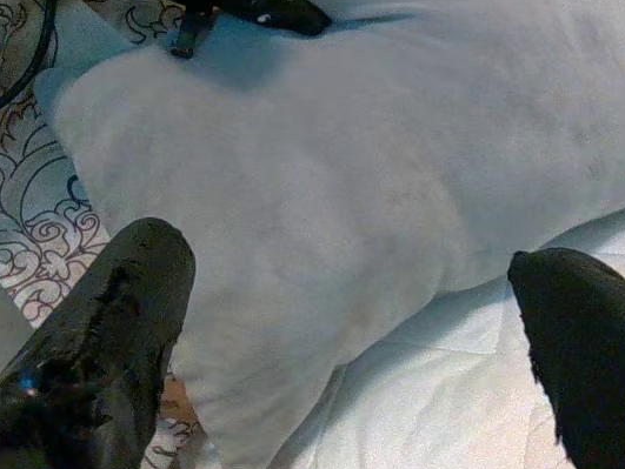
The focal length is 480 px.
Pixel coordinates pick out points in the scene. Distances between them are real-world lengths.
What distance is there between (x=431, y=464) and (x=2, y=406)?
22.4 cm

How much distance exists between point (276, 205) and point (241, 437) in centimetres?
12.2

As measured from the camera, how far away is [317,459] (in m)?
0.26

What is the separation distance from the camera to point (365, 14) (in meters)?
0.28

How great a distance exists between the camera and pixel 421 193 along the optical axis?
0.24 meters

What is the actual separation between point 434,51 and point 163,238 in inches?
8.64

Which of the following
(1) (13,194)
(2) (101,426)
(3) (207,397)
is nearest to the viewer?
(2) (101,426)

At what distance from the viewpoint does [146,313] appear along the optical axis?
2.97 inches

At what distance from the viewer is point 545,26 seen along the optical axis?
0.907 feet

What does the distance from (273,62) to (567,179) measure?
0.613ft

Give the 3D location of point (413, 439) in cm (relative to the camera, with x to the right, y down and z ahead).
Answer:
(5.2, 10.5, 24.9)

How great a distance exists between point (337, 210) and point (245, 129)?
7.0 centimetres

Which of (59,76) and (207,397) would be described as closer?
(207,397)

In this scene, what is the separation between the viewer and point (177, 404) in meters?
0.28

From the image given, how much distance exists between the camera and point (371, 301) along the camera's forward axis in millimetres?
251

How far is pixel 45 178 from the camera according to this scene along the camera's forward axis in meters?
0.30

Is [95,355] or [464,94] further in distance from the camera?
[464,94]

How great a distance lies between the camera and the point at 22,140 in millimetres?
295

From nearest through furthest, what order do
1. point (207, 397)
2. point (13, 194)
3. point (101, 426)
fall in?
point (101, 426), point (207, 397), point (13, 194)

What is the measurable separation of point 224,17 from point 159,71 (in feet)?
0.18

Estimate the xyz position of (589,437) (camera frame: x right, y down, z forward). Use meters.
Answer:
(0.044, 0.032, 0.076)

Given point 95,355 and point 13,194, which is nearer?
point 95,355

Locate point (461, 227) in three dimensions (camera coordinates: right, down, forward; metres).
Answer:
(0.082, -0.004, 0.260)
